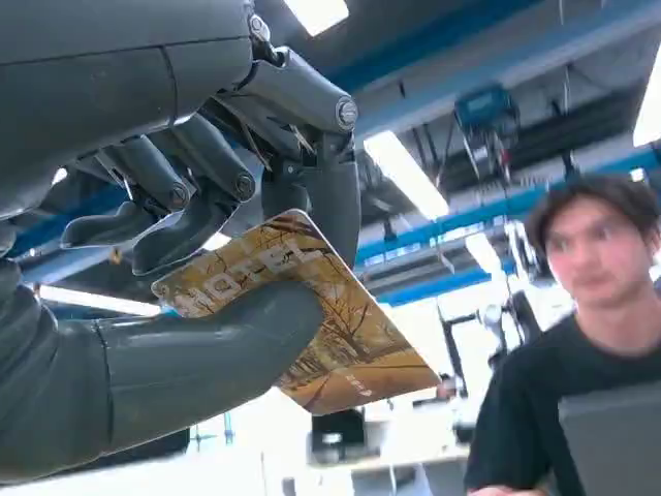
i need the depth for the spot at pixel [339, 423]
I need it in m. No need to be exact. 2.8 m.
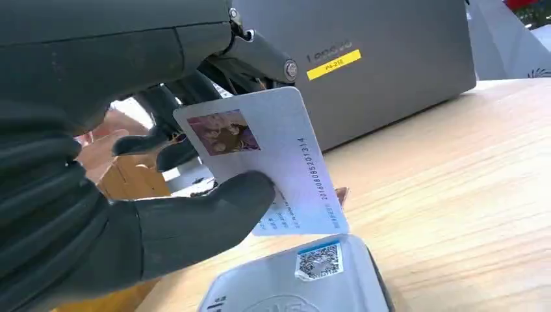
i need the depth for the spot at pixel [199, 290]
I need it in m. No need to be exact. 0.2 m.
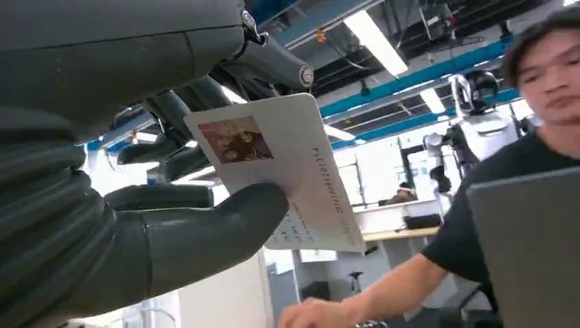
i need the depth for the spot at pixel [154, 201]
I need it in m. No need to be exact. 0.6 m.
